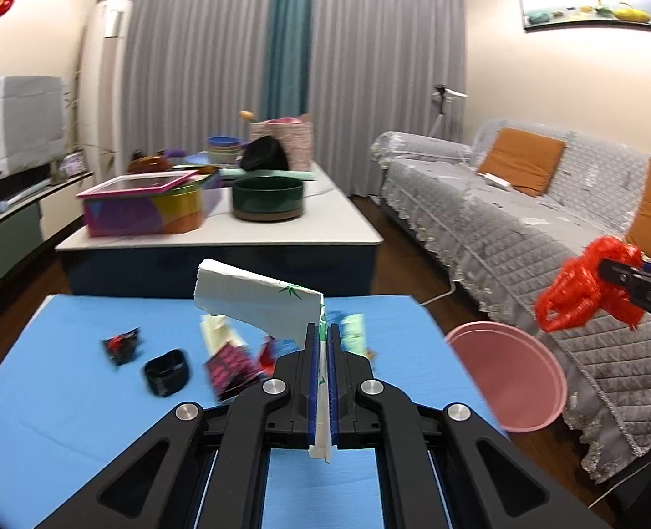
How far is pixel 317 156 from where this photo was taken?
6.912 feet

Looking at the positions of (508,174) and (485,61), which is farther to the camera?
(485,61)

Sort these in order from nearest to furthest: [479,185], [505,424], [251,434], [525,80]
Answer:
1. [251,434]
2. [505,424]
3. [479,185]
4. [525,80]

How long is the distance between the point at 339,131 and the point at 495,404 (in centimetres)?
207.7

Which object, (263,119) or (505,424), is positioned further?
(263,119)

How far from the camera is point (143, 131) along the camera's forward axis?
1.712m

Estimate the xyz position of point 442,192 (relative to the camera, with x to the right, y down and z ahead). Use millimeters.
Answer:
(493, -302, 1085)

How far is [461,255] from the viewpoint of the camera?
966mm

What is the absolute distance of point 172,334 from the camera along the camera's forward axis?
1.117 feet

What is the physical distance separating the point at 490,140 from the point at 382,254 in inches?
44.97

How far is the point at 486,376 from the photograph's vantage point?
0.478m

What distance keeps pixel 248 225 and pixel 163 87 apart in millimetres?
2062

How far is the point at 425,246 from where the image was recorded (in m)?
1.256

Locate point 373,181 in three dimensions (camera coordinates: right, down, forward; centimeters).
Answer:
(39.9, -69.5, 225.7)

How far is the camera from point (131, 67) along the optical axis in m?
1.393

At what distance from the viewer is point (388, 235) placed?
159.3 centimetres

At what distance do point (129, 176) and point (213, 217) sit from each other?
0.689ft

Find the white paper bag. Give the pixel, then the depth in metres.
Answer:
[256,302], 0.138 metres
